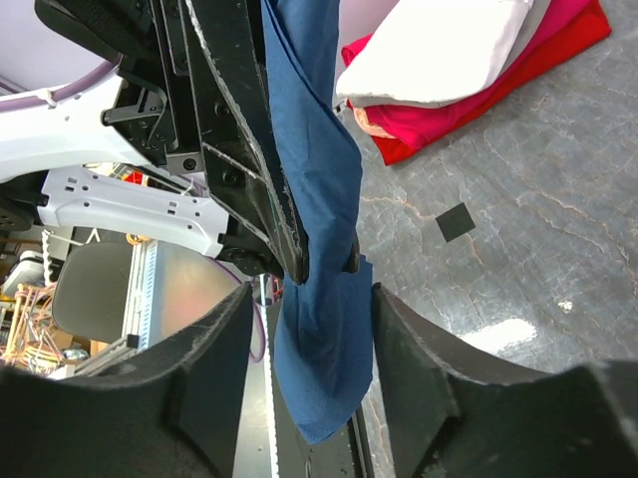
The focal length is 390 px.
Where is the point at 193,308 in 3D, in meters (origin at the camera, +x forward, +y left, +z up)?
(0.747, 0.237, -0.131)

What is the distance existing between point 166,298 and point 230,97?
2.566 feet

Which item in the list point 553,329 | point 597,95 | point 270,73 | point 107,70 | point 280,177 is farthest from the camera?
point 597,95

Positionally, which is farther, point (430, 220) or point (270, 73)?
point (430, 220)

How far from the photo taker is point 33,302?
2.818 meters

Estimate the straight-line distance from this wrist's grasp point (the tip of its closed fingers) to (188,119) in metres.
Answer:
0.097

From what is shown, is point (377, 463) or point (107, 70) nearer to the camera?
point (377, 463)

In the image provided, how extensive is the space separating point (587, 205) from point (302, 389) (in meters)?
0.351

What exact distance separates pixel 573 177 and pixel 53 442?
454 millimetres

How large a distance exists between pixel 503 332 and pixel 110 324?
51.58 inches

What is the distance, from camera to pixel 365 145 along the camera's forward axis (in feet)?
1.938

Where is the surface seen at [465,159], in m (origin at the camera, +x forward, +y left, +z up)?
(0.469, -0.179, 0.097)

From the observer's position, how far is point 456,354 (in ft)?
0.270

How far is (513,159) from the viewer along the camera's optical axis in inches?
16.89

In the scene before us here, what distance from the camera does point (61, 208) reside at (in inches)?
15.72

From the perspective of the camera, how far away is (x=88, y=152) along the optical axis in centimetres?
30.9

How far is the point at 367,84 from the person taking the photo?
0.478 m

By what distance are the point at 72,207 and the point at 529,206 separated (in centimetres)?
47.6

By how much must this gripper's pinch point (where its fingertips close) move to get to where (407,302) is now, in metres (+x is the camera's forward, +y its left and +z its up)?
(0.307, -0.107, -0.052)

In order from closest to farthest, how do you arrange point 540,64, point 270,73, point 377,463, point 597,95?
point 377,463 → point 270,73 → point 597,95 → point 540,64

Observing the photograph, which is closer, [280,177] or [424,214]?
[280,177]

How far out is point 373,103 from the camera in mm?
513

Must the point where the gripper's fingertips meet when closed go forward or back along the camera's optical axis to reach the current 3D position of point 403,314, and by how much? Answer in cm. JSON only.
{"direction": "back", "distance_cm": 3.9}

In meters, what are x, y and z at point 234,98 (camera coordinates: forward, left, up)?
(0.127, 0.027, 0.046)

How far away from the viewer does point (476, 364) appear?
74 millimetres

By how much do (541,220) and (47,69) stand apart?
0.719 m

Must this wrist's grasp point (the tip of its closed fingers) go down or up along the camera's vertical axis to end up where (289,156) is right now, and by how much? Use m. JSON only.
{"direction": "up", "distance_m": 0.044}
